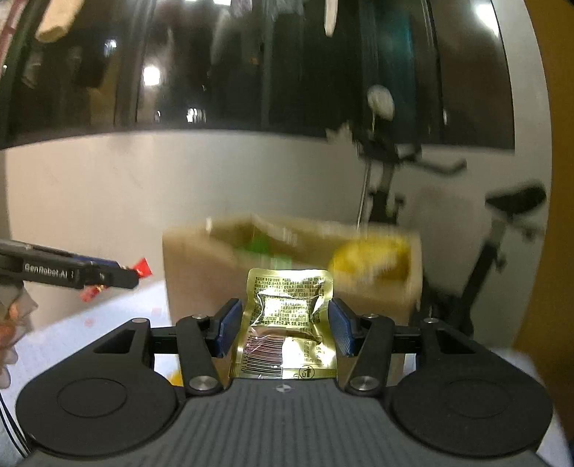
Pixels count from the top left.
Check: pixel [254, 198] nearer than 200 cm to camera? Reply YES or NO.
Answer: YES
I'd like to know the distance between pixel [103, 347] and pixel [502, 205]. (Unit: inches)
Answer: 39.6 in
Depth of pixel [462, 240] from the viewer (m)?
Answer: 1.158 m
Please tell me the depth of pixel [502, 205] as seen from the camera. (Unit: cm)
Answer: 70.0 cm
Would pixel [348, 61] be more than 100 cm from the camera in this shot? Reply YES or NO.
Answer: YES
